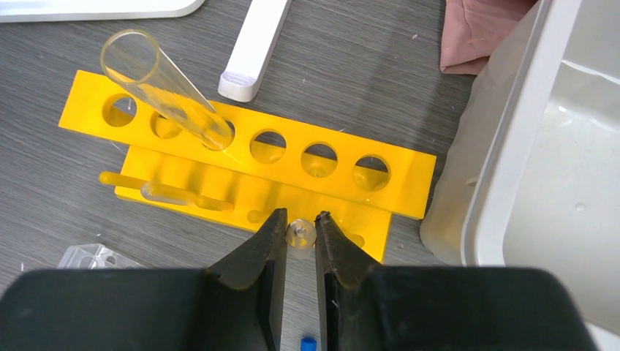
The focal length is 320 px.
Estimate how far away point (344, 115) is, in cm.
28.5
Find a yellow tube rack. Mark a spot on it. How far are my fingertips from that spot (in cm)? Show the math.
Where the fingertips would meet: at (299, 217), depth ~ 14.9 cm
Yellow tube rack: at (251, 189), depth ~ 26.2 cm
Forward = object depth - fingertip depth = 26.2 - 14.9 = 11.3 cm
Right of the fingertips ~ -4.2 cm
Down from the fingertips ~ -0.9 cm
Straight-line distance = sqrt(forward**2 + right**2 + down**2) = sqrt(11.3**2 + (-4.2)**2 + (-0.9)**2) = 12.1 cm
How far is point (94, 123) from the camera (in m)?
0.193
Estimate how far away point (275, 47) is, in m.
0.294
